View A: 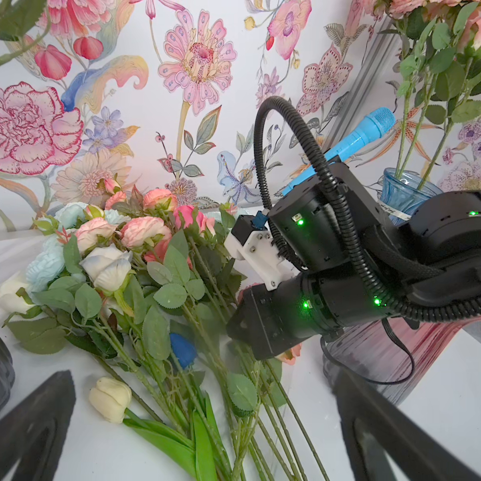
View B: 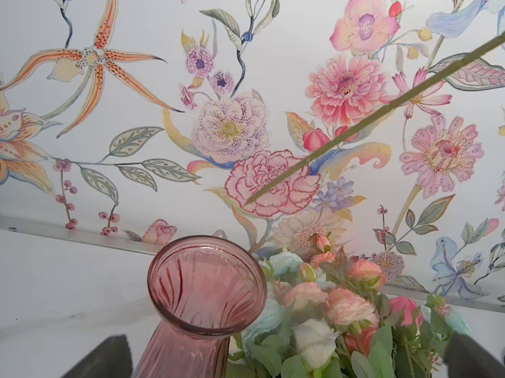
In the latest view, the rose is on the right.
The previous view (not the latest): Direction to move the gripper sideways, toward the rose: left.
